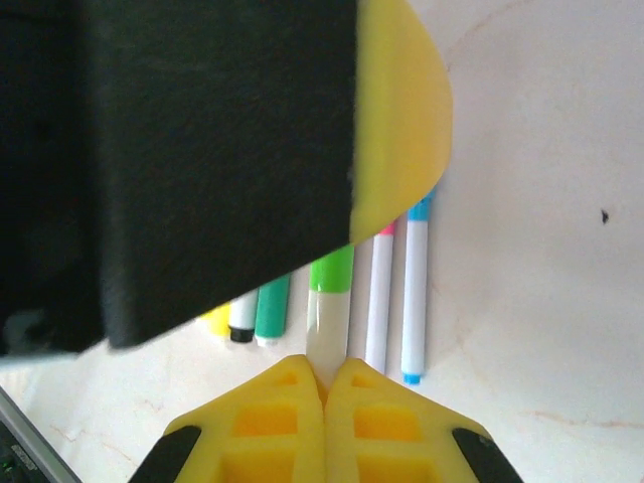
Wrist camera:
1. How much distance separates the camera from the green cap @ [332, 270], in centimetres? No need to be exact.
Around 8 centimetres.
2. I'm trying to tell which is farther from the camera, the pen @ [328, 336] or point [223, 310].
Looks like point [223, 310].
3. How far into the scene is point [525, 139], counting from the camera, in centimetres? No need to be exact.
16 centimetres from the camera.
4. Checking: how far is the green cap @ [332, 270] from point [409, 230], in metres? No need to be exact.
Roughly 0.11 metres in a straight line.
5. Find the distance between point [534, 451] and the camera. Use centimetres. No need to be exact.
Depth: 15 centimetres.
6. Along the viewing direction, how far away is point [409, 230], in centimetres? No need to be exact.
Its depth is about 18 centimetres.
